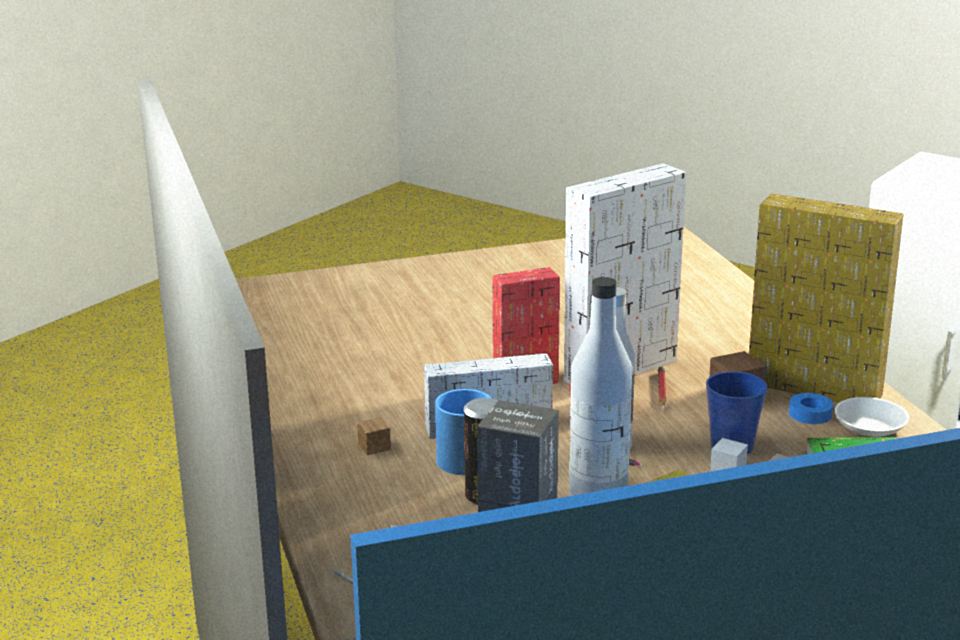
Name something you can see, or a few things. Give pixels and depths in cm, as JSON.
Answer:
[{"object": "cube", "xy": [374, 436], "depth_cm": 197.7}]

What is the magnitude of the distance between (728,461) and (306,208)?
3.234 m

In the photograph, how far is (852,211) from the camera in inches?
79.69

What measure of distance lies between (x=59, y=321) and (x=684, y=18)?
81.46 inches

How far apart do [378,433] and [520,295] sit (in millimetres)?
301

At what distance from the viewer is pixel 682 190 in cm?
212.8

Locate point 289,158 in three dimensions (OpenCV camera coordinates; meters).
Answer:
(-0.637, -0.540, 4.828)

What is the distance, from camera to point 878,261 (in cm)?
200.5

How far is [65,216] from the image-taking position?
13.581ft

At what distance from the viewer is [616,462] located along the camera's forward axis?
1827 mm

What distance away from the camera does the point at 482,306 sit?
244.9 cm

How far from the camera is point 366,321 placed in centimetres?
239.7

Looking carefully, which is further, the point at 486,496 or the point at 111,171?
the point at 111,171

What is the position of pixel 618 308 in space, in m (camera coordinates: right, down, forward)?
(0.183, -0.015, 1.907)

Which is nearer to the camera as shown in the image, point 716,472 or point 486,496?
point 716,472

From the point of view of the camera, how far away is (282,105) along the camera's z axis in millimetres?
4740

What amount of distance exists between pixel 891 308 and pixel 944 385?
1.241 m

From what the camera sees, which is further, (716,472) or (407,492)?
(407,492)
